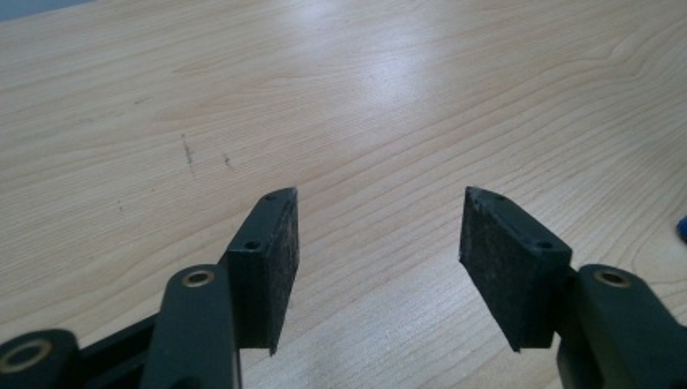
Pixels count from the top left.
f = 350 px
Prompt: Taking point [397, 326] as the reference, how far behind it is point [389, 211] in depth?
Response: 3.7 centimeters

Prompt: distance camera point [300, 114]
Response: 24.0 centimeters

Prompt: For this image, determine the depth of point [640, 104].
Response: 23.1 centimeters

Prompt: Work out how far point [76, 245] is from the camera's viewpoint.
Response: 18.2 centimeters

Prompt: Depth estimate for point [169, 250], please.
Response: 17.8 centimeters

